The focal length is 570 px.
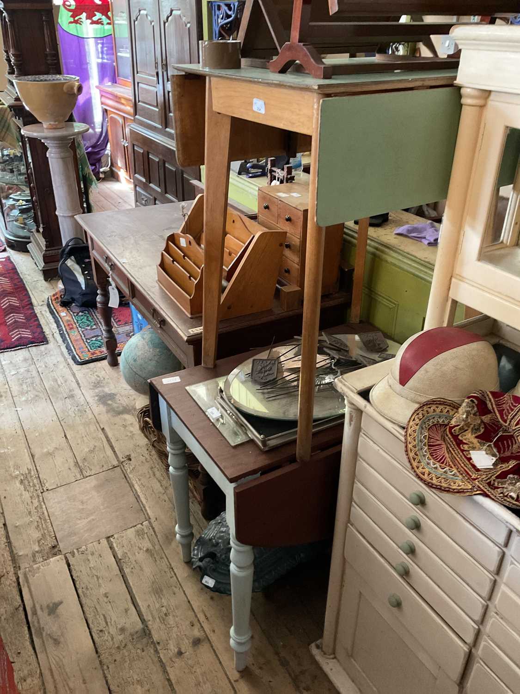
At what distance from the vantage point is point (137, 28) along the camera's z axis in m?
3.85

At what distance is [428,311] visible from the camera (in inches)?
53.1

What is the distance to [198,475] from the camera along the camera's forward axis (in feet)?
7.86

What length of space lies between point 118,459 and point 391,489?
170 centimetres

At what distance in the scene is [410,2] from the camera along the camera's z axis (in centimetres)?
111

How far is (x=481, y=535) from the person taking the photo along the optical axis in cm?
108

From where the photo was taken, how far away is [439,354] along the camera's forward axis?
117 centimetres

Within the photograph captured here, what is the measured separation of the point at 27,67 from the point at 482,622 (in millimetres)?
4489

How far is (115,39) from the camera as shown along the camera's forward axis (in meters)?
6.55

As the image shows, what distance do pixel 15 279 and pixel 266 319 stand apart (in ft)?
10.7

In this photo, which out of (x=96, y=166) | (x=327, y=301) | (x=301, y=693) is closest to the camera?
(x=301, y=693)

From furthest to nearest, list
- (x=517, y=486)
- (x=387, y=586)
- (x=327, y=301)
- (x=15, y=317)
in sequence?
1. (x=15, y=317)
2. (x=327, y=301)
3. (x=387, y=586)
4. (x=517, y=486)

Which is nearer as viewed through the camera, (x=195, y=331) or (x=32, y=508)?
(x=195, y=331)

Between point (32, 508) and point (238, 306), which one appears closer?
point (238, 306)

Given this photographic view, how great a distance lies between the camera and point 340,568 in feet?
5.21

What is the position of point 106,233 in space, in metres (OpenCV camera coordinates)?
(-0.73, -0.53, 2.69)

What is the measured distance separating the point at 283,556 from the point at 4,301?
3098 millimetres

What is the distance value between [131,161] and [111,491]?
5145 millimetres

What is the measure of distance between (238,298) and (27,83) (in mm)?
2779

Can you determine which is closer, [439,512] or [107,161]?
[439,512]

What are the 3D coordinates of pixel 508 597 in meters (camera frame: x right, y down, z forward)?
(0.46, 0.46, 1.06)

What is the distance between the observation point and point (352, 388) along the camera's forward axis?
1337 millimetres

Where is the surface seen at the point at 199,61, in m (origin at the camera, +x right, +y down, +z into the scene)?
(-0.32, -1.52, 3.04)
